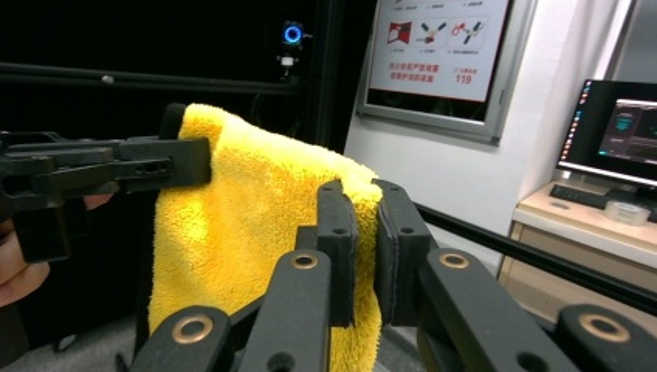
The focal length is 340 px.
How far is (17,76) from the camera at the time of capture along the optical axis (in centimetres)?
76.3

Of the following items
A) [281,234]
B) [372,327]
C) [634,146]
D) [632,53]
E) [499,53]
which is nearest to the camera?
[372,327]

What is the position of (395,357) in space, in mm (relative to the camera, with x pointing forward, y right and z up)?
(1401, 284, -717)

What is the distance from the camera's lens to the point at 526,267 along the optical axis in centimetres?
116.7

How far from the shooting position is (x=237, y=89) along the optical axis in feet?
3.731

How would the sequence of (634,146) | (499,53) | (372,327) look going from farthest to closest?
(634,146), (499,53), (372,327)

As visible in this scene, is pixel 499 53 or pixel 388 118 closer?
pixel 499 53

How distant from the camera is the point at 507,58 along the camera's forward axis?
1070 millimetres

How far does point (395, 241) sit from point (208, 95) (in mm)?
1191

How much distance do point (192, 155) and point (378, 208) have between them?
4.50 inches

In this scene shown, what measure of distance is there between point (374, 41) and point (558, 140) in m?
0.827

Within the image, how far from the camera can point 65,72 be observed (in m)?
0.817

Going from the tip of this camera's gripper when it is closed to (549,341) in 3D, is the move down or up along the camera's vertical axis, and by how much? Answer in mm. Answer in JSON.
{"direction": "down", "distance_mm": 16}

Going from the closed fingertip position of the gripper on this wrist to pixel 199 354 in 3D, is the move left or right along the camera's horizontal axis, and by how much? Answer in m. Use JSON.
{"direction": "left", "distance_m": 0.028}

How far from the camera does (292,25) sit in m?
1.214

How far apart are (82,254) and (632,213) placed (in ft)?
5.944

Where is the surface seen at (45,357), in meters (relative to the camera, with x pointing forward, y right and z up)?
(1.236, -1.041, -0.633)

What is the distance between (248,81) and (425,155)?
72.2 centimetres

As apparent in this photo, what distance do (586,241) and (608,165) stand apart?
1.555 ft

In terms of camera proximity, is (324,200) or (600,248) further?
(600,248)

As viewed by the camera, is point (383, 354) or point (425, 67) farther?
point (383, 354)

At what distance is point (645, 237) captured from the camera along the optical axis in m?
0.951

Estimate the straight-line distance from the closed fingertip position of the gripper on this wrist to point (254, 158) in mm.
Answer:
69

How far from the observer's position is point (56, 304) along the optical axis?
1.177 m

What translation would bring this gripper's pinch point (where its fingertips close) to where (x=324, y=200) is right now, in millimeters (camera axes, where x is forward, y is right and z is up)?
(-17, -10, 2)

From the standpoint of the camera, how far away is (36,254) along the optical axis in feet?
0.496

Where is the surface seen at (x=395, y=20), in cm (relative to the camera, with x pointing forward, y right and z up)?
(130.4, 26.4, 64.1)
